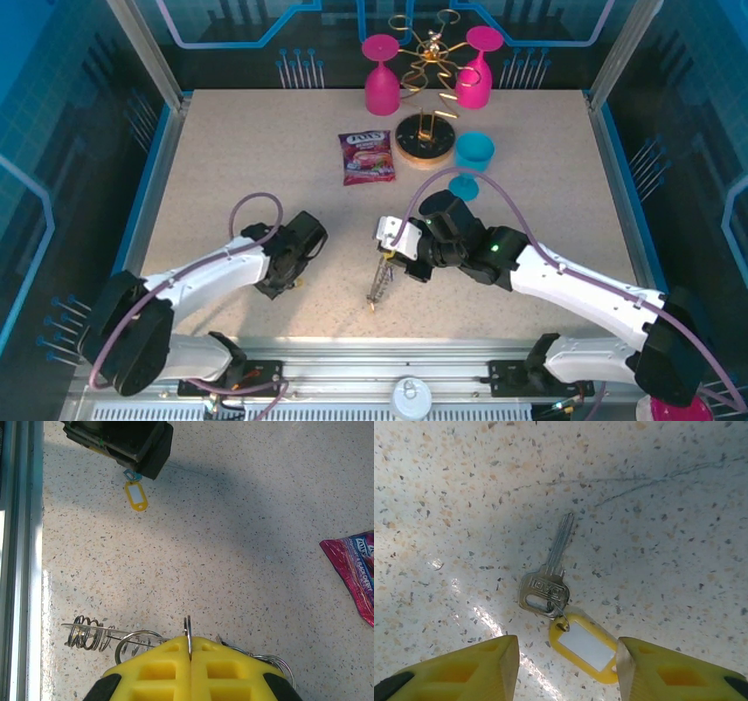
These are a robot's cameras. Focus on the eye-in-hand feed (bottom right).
How far off is point 380,664 from whoever took this picture?
0.128 m

Depth to the yellow tag at pixel 584,647, please.
0.127 m

Taking depth into account, what's the distance between point 380,664 and point 548,555?
0.104 m

Any idea how far the silver key at pixel 548,578 is from the yellow tag at pixel 584,647?
0.040 m

Quick check: how far is point 602,657 from point 383,615?
0.114 m

